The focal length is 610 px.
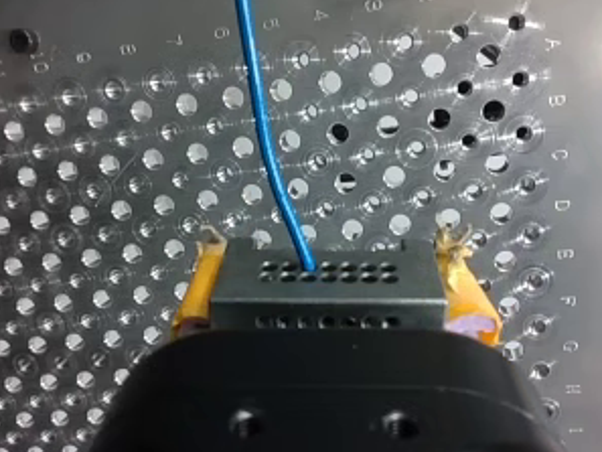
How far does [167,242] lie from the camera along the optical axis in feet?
0.89

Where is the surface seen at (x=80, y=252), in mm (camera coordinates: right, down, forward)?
(-100, 12, 282)

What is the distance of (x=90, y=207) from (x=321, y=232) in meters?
0.10

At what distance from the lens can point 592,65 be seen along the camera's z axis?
218 millimetres

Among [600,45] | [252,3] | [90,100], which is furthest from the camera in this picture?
[90,100]

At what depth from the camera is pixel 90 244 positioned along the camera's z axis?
28.0 centimetres

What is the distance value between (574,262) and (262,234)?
0.13m

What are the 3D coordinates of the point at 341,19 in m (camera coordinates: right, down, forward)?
(0.015, -0.078, 0.231)

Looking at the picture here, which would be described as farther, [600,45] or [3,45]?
[3,45]

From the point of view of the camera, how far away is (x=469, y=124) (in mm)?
232

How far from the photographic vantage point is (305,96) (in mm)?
242

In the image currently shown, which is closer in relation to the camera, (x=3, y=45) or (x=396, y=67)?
(x=396, y=67)

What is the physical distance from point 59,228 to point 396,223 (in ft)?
0.50

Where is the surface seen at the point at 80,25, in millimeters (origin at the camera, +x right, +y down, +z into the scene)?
(-89, -81, 252)

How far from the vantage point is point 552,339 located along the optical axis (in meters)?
0.25

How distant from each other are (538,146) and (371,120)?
0.06 m

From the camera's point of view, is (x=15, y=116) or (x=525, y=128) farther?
(x=15, y=116)

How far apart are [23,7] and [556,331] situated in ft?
0.84

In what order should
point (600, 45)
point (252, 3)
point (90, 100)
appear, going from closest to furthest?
point (600, 45) → point (252, 3) → point (90, 100)

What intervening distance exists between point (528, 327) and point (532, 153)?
73 mm

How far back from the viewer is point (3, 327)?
0.30m

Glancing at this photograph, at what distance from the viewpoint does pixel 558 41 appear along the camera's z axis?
218 mm

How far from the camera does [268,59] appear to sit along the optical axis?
0.789 ft
